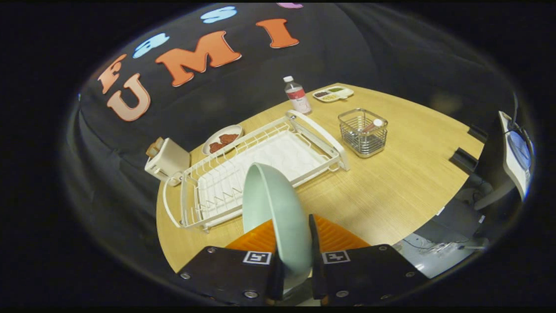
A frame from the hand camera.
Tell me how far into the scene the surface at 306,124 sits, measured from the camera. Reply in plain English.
The distance between the lens and the surface at 306,124 is 51.5 cm.
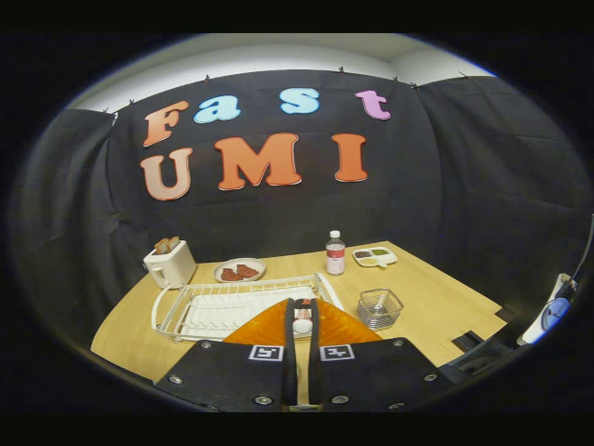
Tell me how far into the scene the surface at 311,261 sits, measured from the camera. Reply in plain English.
The distance between the lens and the surface at 311,261 is 82.3 cm.
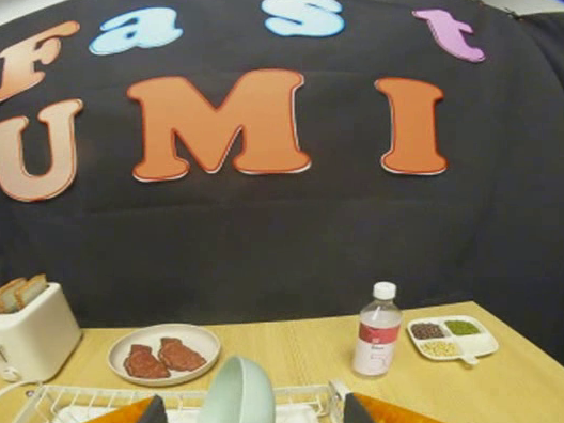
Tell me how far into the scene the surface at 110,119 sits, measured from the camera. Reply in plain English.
The distance between the lens and the surface at 110,119 is 64.1 cm.
